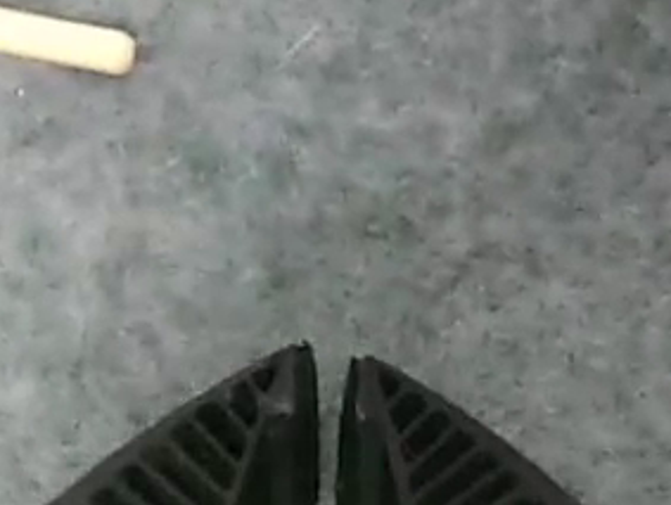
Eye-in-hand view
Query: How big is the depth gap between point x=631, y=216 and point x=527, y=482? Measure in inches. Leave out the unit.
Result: 1.4
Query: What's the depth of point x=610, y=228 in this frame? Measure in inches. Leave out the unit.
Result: 5.4
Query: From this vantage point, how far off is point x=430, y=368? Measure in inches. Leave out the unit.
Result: 5.4
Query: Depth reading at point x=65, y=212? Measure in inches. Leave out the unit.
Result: 5.4
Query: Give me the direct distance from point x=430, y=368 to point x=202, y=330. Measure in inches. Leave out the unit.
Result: 1.2
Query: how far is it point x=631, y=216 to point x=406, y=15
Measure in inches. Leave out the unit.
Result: 1.6
